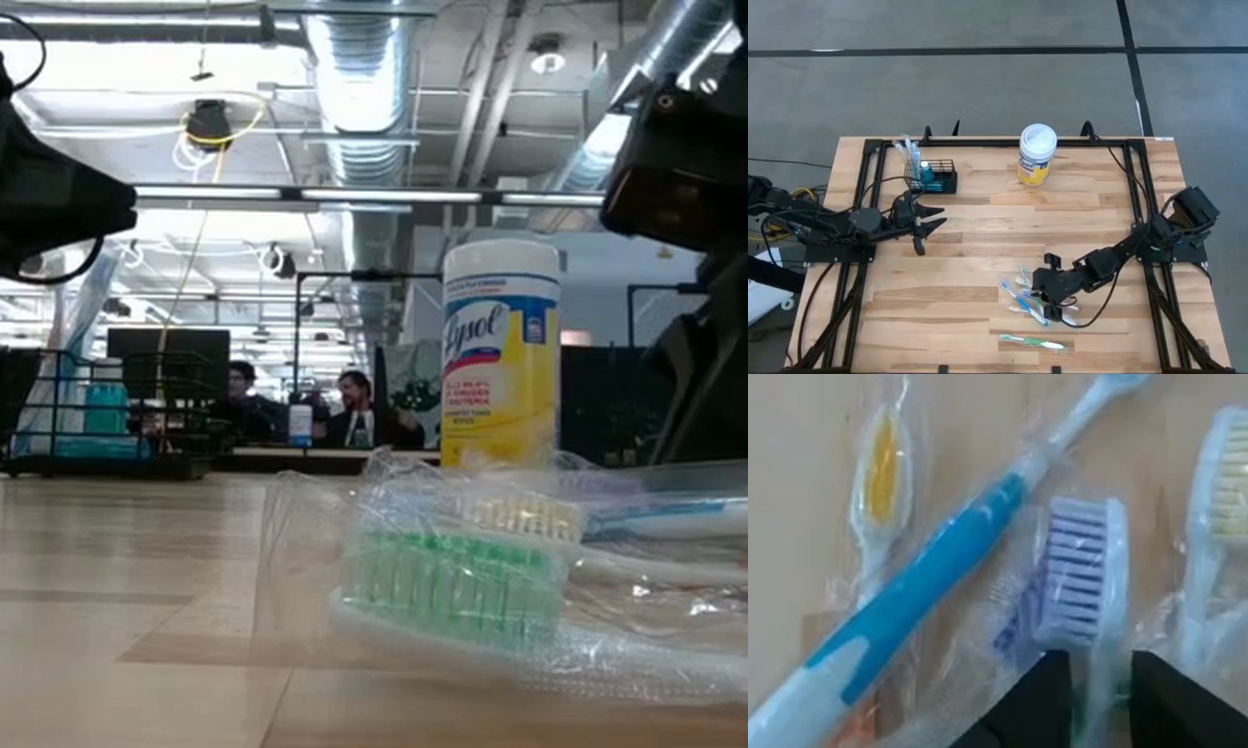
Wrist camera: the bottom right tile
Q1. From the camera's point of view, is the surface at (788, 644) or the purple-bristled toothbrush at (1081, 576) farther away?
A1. surface at (788, 644)

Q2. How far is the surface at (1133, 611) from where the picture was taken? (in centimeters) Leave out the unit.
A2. 12.1

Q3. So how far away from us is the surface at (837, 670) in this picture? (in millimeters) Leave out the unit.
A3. 120

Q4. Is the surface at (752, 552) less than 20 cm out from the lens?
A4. yep

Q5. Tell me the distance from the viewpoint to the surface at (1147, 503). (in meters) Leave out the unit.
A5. 0.129

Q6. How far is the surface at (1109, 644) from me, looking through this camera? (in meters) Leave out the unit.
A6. 0.113

